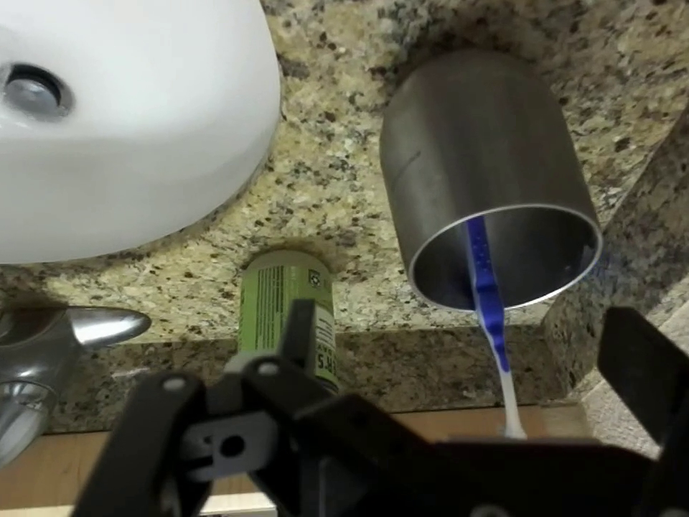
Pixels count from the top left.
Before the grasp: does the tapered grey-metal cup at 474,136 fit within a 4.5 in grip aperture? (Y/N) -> Y
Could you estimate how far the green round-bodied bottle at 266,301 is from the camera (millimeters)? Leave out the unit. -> 363
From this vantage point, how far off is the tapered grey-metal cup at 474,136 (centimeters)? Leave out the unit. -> 22.7
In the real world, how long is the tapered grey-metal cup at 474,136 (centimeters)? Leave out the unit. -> 13.0
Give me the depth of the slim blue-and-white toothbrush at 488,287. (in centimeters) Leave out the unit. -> 24.7
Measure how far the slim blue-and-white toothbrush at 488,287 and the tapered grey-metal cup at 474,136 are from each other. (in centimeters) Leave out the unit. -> 7.0
